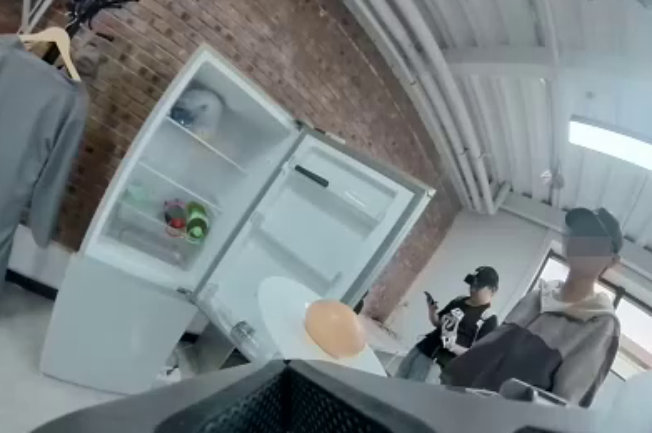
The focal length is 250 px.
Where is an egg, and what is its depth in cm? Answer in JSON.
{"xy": [332, 328], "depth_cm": 19.9}
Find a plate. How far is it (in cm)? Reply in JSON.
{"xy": [279, 307], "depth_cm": 20.1}
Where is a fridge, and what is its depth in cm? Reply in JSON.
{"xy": [175, 212], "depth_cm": 95.5}
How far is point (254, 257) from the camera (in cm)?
86.8
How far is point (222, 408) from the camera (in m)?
0.068
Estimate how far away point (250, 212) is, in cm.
88.4
